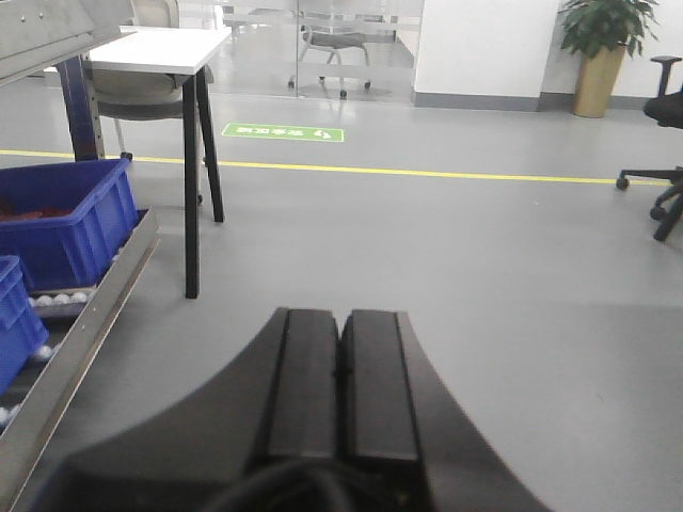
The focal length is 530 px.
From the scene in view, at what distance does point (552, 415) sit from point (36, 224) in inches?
50.11

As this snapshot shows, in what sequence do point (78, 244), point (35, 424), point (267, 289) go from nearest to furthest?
1. point (35, 424)
2. point (78, 244)
3. point (267, 289)

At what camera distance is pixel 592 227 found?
2.34 m

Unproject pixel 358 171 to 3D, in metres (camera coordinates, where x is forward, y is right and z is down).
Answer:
(2.838, 0.153, -0.331)

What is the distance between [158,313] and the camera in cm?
163.8

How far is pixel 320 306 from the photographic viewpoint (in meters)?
1.70

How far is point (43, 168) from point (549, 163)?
266.5cm

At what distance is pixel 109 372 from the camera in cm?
139.5

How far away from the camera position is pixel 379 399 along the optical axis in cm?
9.1

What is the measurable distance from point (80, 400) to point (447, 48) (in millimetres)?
3570

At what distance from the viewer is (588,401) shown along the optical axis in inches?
54.96

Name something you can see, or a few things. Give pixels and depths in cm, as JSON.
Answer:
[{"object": "blue bin", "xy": [65, 219], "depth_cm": 105.5}]

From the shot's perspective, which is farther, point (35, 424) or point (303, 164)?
point (303, 164)

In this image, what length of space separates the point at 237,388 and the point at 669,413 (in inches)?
63.91

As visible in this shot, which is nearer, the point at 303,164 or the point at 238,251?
the point at 238,251

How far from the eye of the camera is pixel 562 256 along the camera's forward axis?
2.10 metres

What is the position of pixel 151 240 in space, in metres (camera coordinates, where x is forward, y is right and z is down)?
(1.420, -0.479, 0.021)

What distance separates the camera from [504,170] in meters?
2.96
